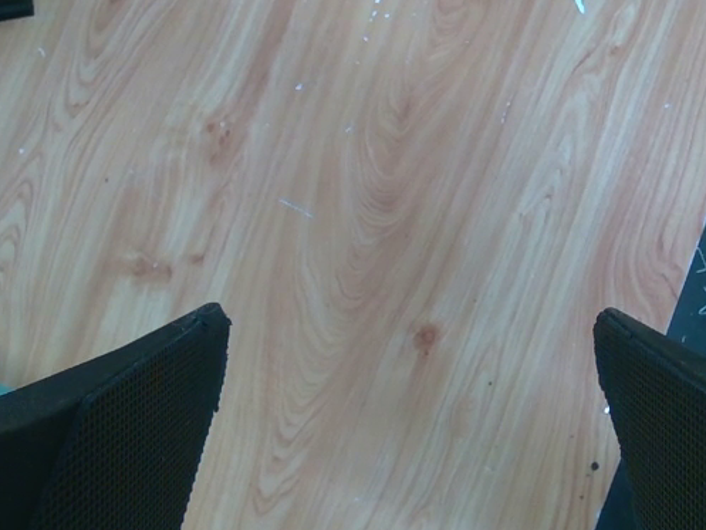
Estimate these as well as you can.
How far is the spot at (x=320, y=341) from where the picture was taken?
34.6 cm

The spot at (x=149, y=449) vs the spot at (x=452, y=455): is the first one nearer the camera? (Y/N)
Y

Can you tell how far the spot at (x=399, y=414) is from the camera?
33.3 cm

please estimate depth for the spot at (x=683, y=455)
9.8 cm

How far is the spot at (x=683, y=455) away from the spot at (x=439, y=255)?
23.8 cm

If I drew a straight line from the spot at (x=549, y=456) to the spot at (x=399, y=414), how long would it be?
8.1 cm

